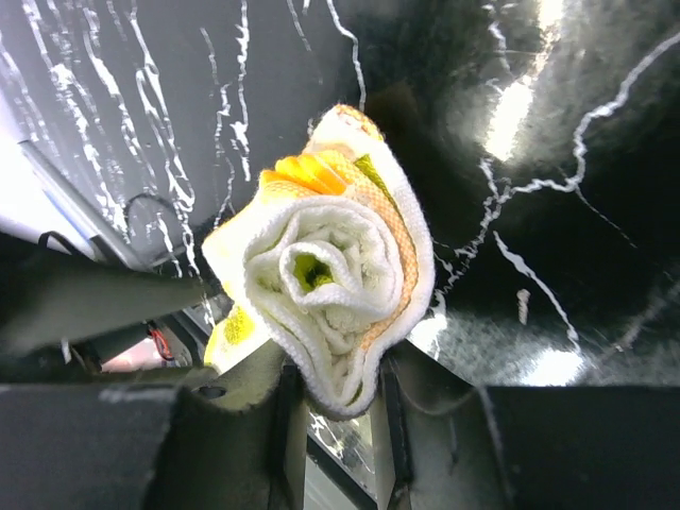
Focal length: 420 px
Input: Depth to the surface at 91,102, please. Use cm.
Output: About 27.1 centimetres
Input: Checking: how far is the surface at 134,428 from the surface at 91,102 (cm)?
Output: About 30.6 centimetres
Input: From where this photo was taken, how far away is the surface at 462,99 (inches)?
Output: About 3.7 inches
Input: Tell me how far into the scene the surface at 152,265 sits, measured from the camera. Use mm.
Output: About 363 millimetres
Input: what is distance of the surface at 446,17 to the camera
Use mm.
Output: About 88 millimetres
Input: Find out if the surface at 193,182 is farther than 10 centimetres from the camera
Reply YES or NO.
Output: YES
